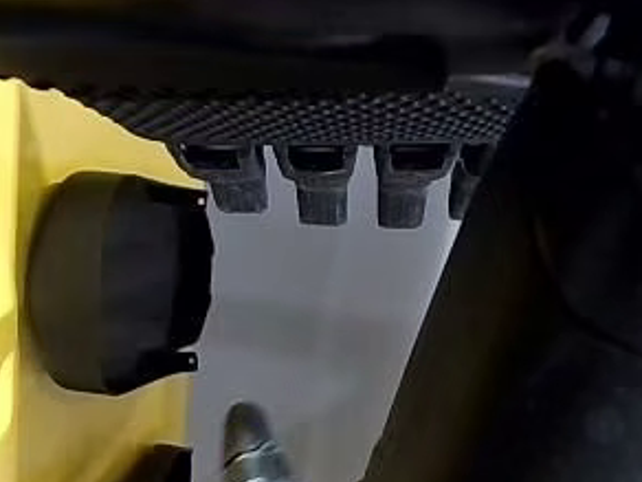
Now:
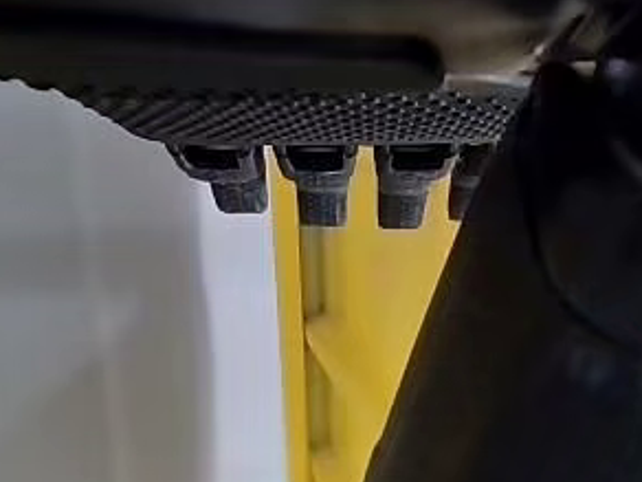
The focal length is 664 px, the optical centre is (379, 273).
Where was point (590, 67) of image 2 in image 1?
on the gripper
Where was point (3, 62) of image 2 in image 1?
on the gripper
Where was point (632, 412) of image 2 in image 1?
on the gripper
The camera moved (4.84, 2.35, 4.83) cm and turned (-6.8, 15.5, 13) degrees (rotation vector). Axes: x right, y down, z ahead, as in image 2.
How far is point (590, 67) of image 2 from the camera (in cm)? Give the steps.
Match in image 1: it moves with the camera, so can't triangulate
Estimated depth ≈ 5.7 cm
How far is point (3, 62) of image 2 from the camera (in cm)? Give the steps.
Match in image 1: it moves with the camera, so can't triangulate
Estimated depth ≈ 6.5 cm
